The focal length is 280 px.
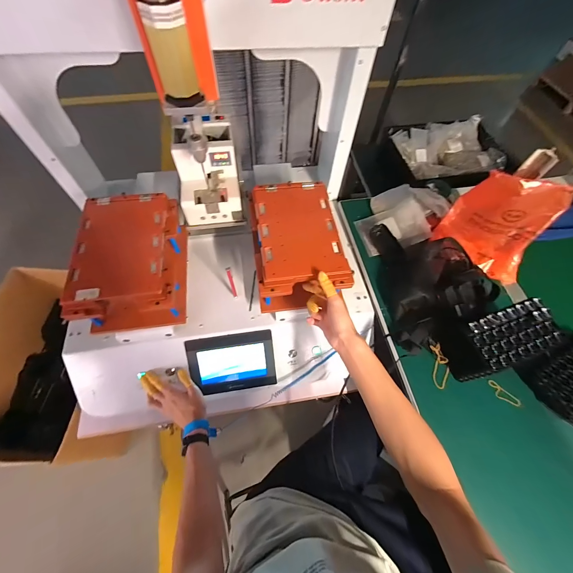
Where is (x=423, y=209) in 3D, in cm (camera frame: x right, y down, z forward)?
(36.5, -20.5, 73.8)

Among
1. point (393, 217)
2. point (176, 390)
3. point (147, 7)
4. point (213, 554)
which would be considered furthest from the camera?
point (393, 217)

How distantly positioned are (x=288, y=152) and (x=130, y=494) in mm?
1773

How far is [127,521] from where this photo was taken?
1.121 m

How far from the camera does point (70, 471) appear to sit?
3.432ft

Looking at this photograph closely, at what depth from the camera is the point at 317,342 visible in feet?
2.221

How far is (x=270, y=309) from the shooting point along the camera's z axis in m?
0.621

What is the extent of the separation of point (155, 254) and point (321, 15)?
0.499m

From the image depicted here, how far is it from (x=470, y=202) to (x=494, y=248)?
12.9 cm

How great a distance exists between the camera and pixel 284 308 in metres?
0.620

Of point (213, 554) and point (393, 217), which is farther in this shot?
point (393, 217)

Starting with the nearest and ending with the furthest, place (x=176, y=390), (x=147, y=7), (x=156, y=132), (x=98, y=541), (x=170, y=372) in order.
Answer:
(x=147, y=7) → (x=176, y=390) → (x=170, y=372) → (x=156, y=132) → (x=98, y=541)

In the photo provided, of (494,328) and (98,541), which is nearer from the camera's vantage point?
(494,328)

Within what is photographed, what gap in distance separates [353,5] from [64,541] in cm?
171.9

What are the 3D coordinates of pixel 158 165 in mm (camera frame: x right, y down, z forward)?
(-446, -422, 967)

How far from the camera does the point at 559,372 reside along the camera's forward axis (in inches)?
21.87

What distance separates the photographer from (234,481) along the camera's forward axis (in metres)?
1.059

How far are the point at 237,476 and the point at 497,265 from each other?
3.698 ft

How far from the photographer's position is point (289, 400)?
758 millimetres

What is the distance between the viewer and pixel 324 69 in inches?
23.13

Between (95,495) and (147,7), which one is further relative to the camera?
(95,495)

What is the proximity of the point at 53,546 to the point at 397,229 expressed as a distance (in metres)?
1.546

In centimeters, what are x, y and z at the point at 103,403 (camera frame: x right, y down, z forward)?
(-42.3, 27.1, 63.9)
